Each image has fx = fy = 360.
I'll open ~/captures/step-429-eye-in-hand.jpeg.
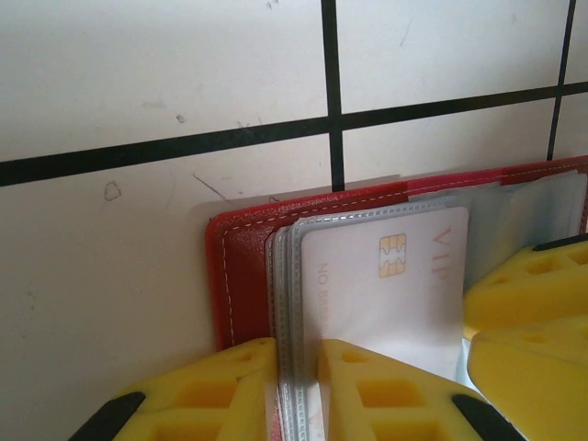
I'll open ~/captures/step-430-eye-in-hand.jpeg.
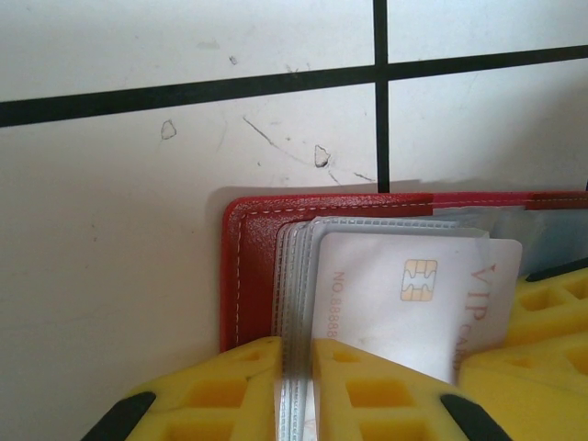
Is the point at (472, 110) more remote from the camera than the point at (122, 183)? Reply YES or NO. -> YES.
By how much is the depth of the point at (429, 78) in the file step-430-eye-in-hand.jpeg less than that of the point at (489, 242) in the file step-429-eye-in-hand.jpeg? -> 0.026 metres.
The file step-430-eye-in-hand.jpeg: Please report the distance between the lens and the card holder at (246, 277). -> 0.085 metres.
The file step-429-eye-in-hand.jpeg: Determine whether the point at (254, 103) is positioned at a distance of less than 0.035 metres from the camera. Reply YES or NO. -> NO.
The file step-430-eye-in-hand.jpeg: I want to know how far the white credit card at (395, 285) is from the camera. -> 0.093 metres.
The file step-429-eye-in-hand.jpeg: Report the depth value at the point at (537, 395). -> 0.082 metres.
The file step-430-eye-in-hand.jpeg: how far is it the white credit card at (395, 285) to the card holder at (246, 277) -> 0.038 metres.
